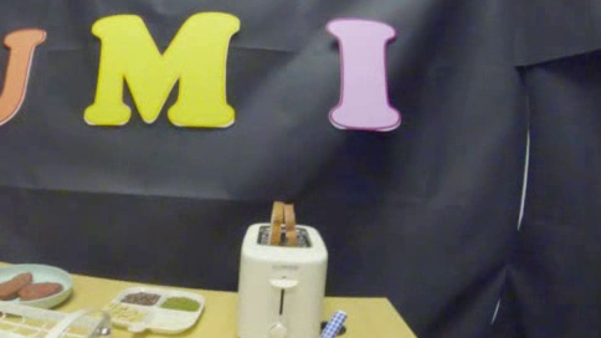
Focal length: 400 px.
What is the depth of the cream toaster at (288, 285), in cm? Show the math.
Actual span ≈ 11.7 cm
Edges: (238, 283), (324, 288)
Apparent span = √((324 − 238)² + (288 − 283)²) = 86 px
Distance = focal length × actual span / apparent span = 400 × 11.7 / 86 = 54.4 cm
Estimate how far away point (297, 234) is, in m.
0.627
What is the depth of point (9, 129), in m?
0.832
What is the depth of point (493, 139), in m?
0.833
